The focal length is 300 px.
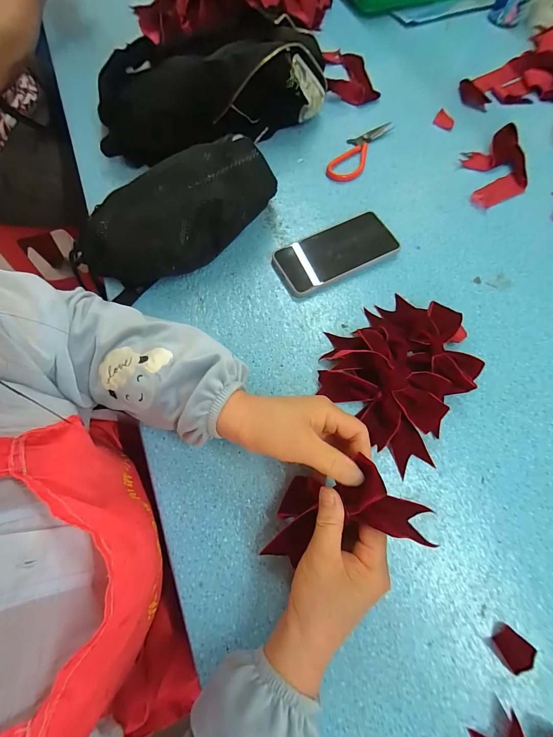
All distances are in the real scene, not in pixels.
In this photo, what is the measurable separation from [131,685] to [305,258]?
0.54 m

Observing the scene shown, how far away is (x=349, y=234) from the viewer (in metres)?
0.42

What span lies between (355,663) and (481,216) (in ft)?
1.85

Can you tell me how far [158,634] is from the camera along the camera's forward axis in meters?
0.32

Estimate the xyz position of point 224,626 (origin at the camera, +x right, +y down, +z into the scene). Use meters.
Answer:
(-0.047, 0.232, 0.272)

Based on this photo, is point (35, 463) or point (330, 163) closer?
point (35, 463)

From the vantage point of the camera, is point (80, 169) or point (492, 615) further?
point (80, 169)

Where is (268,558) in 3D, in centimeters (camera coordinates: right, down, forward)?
(-0.8, 18.4, 29.4)

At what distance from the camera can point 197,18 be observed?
0.51 metres

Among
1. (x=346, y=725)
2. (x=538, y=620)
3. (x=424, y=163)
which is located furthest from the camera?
(x=424, y=163)

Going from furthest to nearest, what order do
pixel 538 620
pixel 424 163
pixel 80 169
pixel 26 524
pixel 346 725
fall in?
pixel 424 163 → pixel 80 169 → pixel 538 620 → pixel 346 725 → pixel 26 524

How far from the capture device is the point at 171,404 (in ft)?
0.89

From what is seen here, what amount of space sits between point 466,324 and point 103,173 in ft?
1.83

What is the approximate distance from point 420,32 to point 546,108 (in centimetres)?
29.2

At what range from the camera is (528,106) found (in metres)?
0.53

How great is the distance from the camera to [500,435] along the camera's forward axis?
0.34 m

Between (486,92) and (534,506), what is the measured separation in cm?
67.6

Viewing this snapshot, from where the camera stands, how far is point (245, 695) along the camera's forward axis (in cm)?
21.0

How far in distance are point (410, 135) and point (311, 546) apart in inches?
24.48

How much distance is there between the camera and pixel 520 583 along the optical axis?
290 millimetres

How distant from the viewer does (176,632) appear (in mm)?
313

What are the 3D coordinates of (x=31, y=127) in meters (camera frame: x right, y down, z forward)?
(-0.485, -0.478, 0.601)
